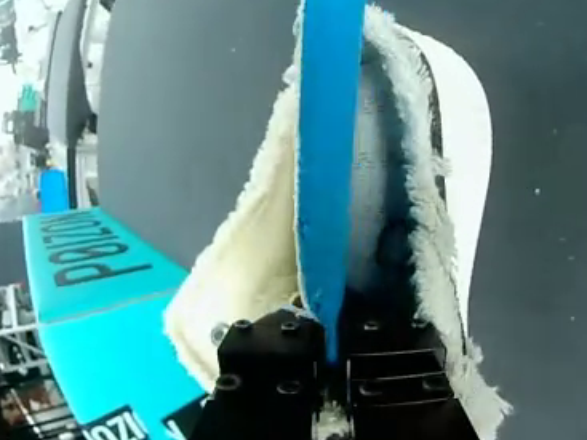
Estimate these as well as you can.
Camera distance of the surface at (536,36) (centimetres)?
9.3cm.

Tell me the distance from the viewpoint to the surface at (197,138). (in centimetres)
26.8cm.

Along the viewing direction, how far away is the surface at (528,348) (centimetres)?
11.7cm.

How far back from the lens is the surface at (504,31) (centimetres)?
10.2cm.

